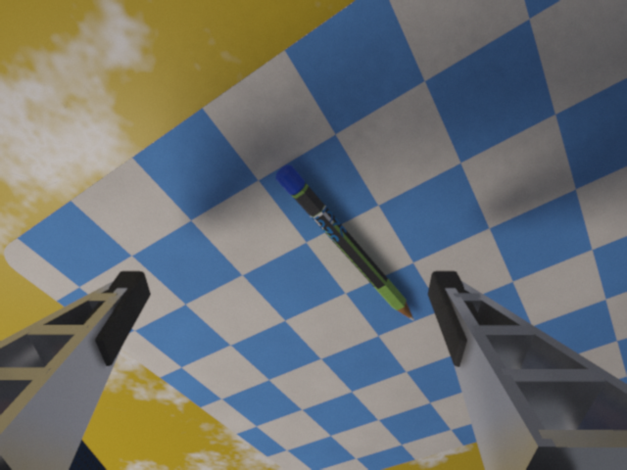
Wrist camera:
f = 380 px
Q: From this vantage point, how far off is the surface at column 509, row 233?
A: 6.1 inches
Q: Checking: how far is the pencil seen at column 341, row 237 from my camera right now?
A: 5.8 inches
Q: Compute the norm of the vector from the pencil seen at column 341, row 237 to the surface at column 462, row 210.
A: 1.9 inches
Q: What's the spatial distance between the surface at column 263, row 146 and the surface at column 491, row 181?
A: 3.3 inches
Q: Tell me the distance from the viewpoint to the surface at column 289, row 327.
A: 7.3 inches
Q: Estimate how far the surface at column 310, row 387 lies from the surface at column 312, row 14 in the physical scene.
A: 7.1 inches
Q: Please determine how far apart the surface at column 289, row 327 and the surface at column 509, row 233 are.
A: 4.2 inches
